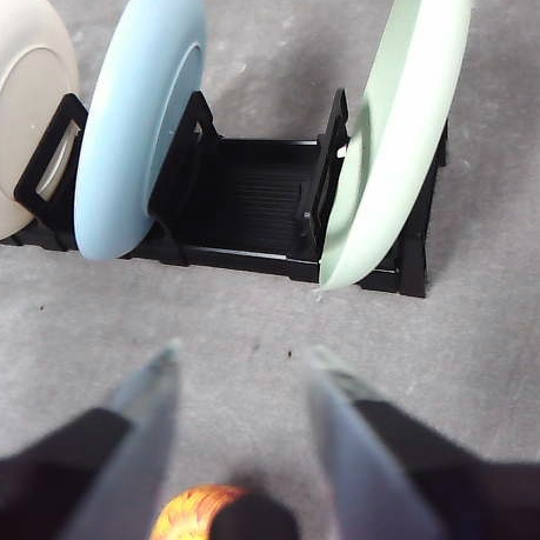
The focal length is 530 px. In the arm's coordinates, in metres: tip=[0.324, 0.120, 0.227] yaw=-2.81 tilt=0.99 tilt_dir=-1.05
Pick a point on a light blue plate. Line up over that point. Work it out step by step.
Light blue plate: pixel (153, 68)
Where the gripper would land: (343, 503)
Error right in the picture ≈ -0.060 m
Error up in the picture ≈ 0.185 m
Picture right, in the arm's axes = (cos(yaw), sin(yaw)) = (cos(-2.81), sin(-2.81)) = (-0.946, -0.326)
Picture up, in the arm's axes = (-sin(yaw), cos(yaw)) = (0.326, -0.946)
Move = error right × picture right + error up × picture up = -0.060 × (-0.946, -0.326) + 0.185 × (0.326, -0.946) = (0.117, -0.155) m
Target = tip + move = (0.324, 0.120) + (0.117, -0.155) = (0.441, -0.035) m
Length of the move = √(0.117² + (-0.155)²) = 0.194 m
Lined up already (within 0.02 m)? 0.194 ≥ 0.02, so no
